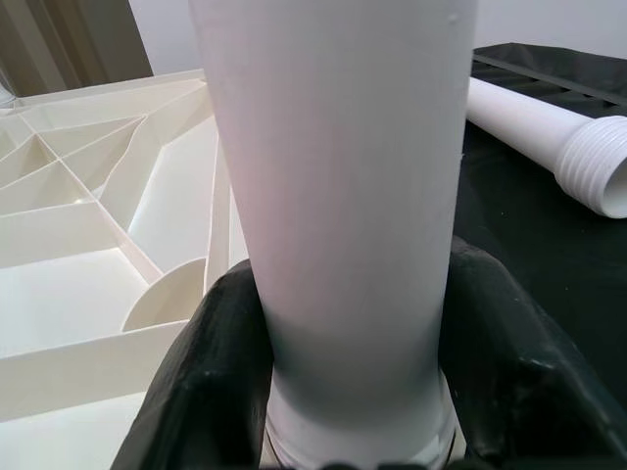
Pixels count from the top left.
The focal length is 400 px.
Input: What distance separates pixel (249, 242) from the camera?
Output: It's 6.6 cm away.
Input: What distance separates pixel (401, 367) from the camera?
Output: It's 6.9 cm away.
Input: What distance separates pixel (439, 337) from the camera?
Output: It's 7.5 cm away.
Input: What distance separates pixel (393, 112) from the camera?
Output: It's 5.1 cm away.
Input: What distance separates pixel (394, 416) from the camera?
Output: It's 7.5 cm away.
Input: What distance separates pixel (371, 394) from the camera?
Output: It's 7.1 cm away.
